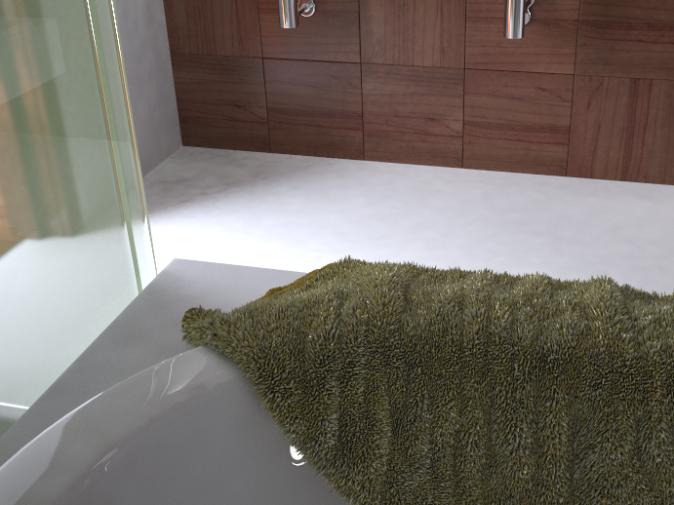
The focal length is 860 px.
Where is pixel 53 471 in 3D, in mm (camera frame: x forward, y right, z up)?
(843, -267, -206)

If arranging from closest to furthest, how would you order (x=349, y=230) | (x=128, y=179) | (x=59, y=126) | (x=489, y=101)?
(x=59, y=126), (x=128, y=179), (x=349, y=230), (x=489, y=101)

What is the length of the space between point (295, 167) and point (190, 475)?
1846mm

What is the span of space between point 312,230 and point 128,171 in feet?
3.92

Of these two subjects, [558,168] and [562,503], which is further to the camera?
[558,168]

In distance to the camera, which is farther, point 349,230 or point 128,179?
point 349,230

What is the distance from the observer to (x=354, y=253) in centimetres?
220

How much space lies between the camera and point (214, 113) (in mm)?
2818

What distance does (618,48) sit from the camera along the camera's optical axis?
2.34 m

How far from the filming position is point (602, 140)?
2.47 meters

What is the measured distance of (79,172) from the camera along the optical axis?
105 cm

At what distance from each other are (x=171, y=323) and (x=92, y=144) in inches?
9.6

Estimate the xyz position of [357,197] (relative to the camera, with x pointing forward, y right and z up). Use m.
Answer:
(2.50, 0.06, 0.16)

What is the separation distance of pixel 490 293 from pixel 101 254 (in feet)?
1.61

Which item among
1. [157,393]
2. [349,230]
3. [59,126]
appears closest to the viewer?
[157,393]

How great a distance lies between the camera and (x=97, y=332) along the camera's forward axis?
3.69 ft

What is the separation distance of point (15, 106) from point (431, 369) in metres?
0.53

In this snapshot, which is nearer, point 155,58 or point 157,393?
point 157,393

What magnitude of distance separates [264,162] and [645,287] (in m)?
1.28

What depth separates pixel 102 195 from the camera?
1102mm

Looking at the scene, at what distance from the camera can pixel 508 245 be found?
2.20m

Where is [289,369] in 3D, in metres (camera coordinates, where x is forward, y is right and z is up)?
(0.95, -0.05, -0.13)

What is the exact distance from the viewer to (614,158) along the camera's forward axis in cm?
249
